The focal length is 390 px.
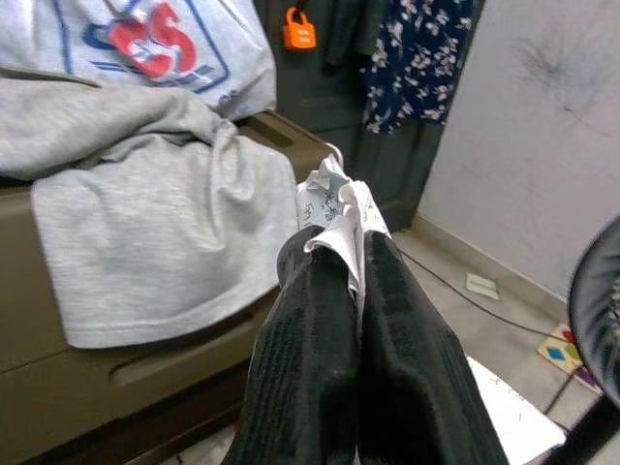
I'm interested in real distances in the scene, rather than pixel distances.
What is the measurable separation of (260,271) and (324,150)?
0.16m

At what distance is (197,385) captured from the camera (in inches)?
15.40

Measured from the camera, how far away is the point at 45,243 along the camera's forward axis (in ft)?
0.85

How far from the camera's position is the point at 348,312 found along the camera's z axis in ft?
0.21

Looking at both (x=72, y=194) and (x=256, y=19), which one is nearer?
(x=72, y=194)

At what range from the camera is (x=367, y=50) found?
2.839 feet

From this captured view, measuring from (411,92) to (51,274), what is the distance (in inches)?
41.18

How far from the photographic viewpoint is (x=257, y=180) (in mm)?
329

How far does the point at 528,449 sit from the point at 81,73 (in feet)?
1.30

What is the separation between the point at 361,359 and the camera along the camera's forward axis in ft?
0.21

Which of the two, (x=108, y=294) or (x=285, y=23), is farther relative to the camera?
(x=285, y=23)

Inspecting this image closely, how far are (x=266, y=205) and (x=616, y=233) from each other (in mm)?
310

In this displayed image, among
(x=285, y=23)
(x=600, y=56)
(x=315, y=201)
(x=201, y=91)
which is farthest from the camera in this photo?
(x=600, y=56)

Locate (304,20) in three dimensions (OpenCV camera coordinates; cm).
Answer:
(-0.6, -43.3, 81.0)

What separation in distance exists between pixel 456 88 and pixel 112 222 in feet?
4.30

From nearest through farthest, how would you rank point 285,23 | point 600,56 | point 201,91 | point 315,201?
point 315,201
point 201,91
point 285,23
point 600,56

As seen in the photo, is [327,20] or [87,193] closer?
[87,193]

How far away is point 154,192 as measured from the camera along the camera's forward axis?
278mm

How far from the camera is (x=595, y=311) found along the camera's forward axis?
1.229 feet

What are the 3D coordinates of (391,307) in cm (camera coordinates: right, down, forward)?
(1.4, 1.2, 6.4)

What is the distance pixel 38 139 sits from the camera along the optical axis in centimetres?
26.1

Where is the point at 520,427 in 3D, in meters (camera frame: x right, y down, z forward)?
(0.040, 0.037, 0.073)

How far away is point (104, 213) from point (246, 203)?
0.328ft
